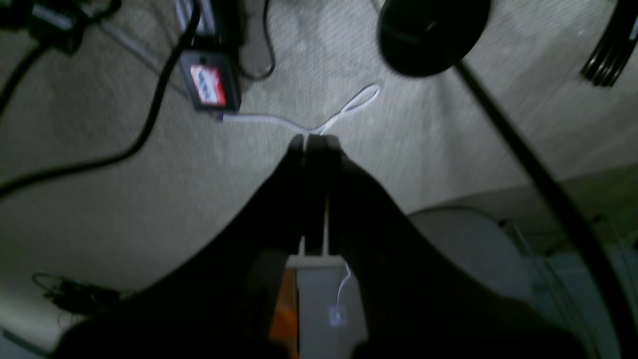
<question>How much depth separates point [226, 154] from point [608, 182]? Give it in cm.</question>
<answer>about 25.1 cm</answer>
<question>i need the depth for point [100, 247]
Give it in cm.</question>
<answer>about 127.8 cm</answer>
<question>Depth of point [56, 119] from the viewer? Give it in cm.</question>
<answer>about 75.4 cm</answer>
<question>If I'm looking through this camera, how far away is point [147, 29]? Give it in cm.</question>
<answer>about 59.3 cm</answer>
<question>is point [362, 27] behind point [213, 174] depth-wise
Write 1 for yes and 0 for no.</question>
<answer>0</answer>
